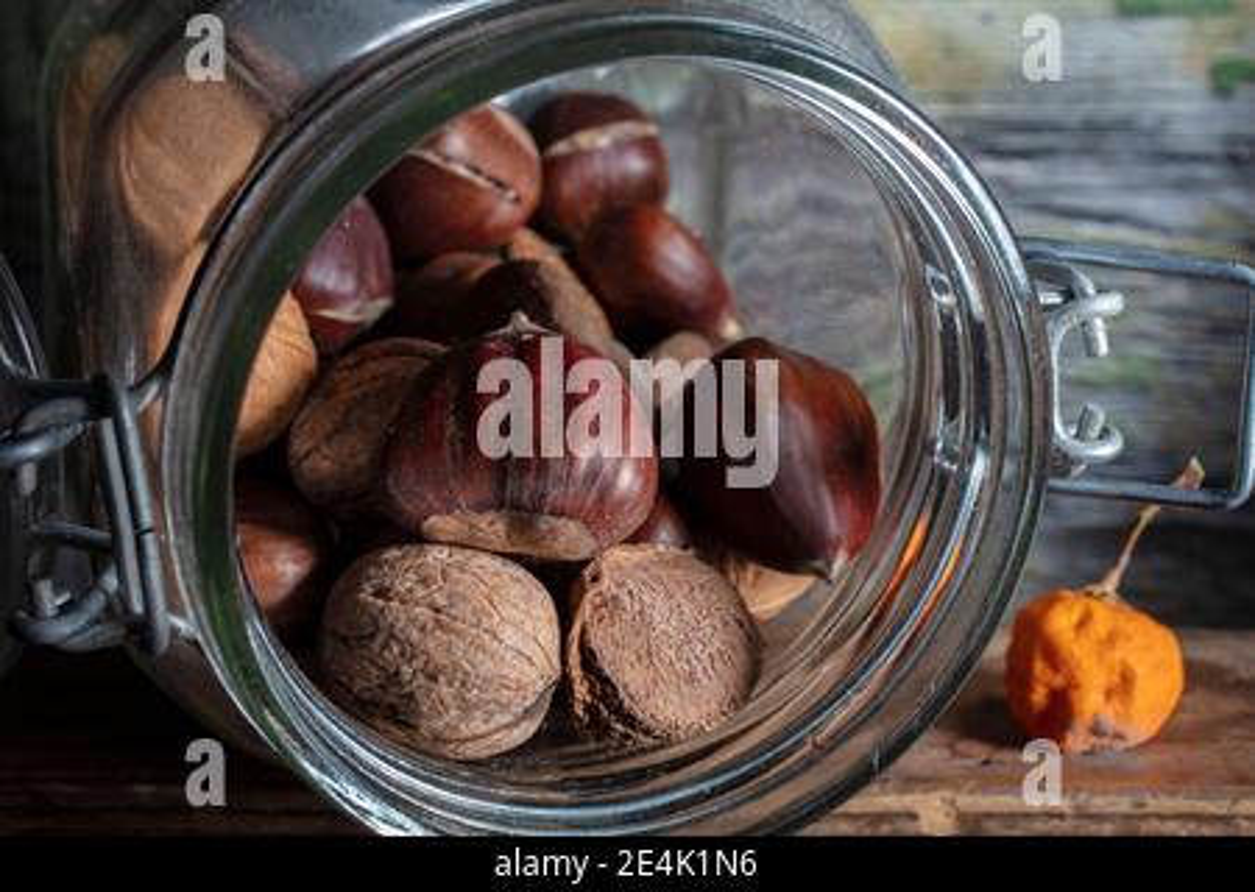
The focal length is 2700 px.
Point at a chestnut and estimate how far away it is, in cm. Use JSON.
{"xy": [525, 455], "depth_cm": 34.2}
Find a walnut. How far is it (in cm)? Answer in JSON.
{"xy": [442, 650], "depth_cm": 34.1}
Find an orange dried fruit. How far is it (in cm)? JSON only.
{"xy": [1094, 662], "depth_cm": 40.2}
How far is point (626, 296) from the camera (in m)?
0.417
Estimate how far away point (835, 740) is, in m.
0.363
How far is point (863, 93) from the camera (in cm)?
32.6
